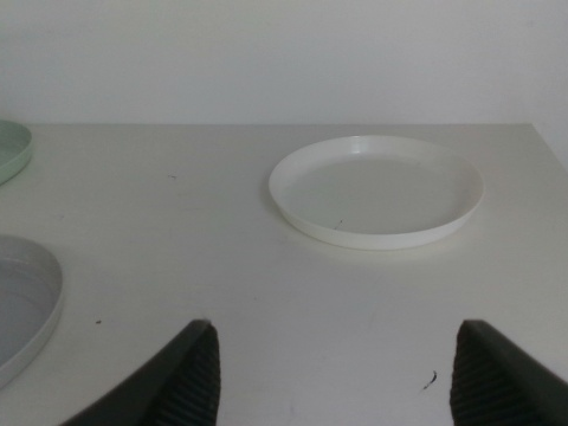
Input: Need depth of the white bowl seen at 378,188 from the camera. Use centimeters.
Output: The depth is 48.7 centimeters.
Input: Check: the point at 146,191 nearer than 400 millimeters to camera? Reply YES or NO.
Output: NO
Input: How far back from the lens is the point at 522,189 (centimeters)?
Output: It's 47.7 centimeters away.
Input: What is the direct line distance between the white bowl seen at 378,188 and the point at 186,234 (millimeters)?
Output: The distance is about 177 millimeters.
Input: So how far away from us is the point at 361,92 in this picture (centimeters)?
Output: Maybe 60.5 centimeters.
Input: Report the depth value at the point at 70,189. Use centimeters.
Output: It's about 52.1 centimeters away.
